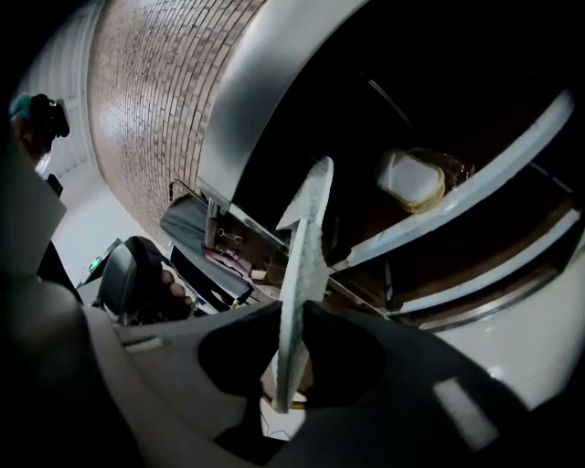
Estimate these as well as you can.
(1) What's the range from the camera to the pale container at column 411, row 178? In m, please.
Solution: 0.178 m
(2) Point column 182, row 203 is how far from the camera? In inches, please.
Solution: 24.6 in
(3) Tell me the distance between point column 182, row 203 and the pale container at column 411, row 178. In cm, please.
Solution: 91.7 cm
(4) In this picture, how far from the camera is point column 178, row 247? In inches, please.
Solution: 20.0 in
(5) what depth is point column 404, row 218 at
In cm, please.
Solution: 19.1 cm
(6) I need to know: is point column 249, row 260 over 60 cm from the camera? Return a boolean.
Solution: False
